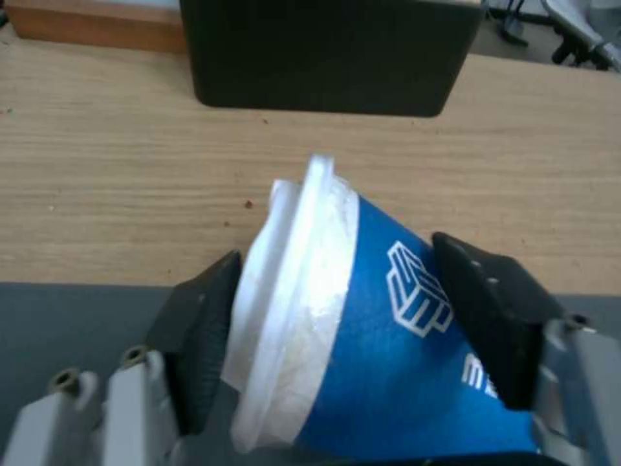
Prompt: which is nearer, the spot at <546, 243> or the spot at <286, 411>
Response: the spot at <286, 411>

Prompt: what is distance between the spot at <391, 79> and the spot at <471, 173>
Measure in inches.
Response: about 3.6 inches

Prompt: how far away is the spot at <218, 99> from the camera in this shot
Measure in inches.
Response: about 10.6 inches

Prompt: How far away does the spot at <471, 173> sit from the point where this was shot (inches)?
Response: about 10.7 inches

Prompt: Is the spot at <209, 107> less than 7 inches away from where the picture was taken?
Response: no

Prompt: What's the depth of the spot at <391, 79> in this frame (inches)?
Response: about 10.8 inches

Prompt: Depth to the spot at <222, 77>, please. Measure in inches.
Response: about 10.2 inches

